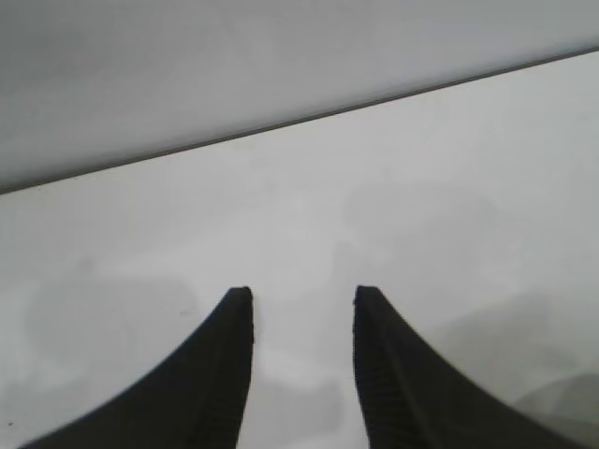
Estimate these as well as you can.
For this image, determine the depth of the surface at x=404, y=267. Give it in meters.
0.288 meters
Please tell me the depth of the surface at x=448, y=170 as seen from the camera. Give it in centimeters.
31.3 centimeters
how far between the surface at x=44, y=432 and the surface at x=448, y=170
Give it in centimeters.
26.6 centimeters
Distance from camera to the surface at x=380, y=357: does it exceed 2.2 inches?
Yes
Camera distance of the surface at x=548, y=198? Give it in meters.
0.320 meters
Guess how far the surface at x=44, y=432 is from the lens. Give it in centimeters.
23.1 centimeters
